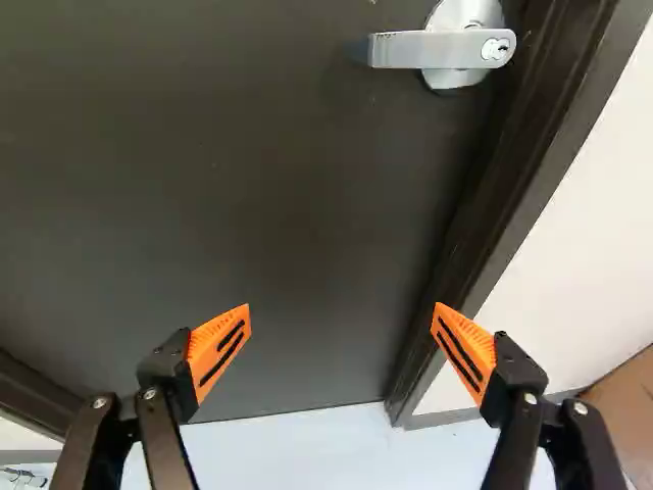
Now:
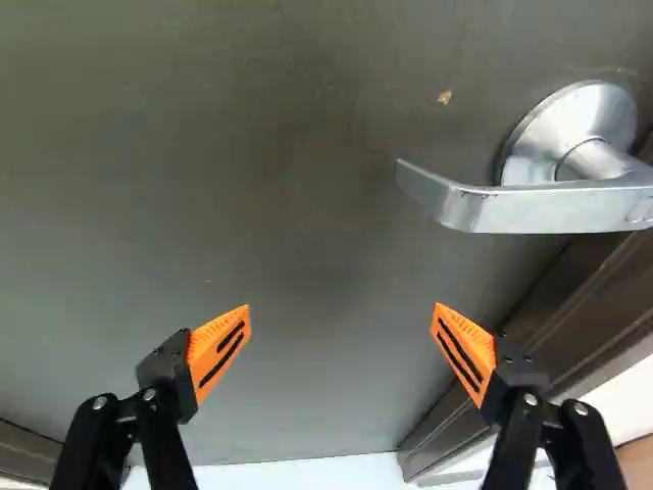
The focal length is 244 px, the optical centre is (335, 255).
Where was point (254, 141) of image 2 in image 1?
[248, 32]
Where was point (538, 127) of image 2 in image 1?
[437, 20]
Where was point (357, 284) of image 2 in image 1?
[330, 173]
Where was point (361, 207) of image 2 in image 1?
[326, 92]
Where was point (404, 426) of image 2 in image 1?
[389, 362]
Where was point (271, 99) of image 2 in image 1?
out of view
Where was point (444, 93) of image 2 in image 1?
out of view
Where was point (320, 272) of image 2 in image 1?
[300, 158]
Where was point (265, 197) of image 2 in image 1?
[256, 82]
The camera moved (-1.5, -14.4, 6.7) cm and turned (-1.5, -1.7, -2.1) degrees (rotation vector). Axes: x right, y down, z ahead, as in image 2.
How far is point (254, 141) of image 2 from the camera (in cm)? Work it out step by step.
Match in image 1: (248, 32)
Lens distortion: small
Corrected for the turn = (248, 32) rotated by (1.5, 1.7, 2.1) degrees = (262, 19)
Disparity in y = 19 - 141 = -122 px
Pixels from centre = 19 - 255 = -236 px
Depth = (focal length * move down - pixels from centre * move ahead) / disparity = (244 * (-14.4) - (-236) * 6.7) / (-122) = (-3513.6 - (-1581.2)) / (-122) = -1932.4 / (-122) = 15.8 cm
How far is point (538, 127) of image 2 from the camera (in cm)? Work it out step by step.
Match in image 1: (437, 20)
Lens distortion: small
Corrected for the turn = (437, 20) rotated by (1.5, 1.7, 2.1) degrees = (457, 8)
Disparity in y = 8 - 127 = -119 px
Pixels from centre = 8 - 255 = -247 px
Depth = (focal length * move down - pixels from centre * move ahead) / disparity = (244 * (-14.4) - (-247) * 6.7) / (-119) = (-3513.6 - (-1654.9)) / (-119) = -1858.7 / (-119) = 15.6 cm
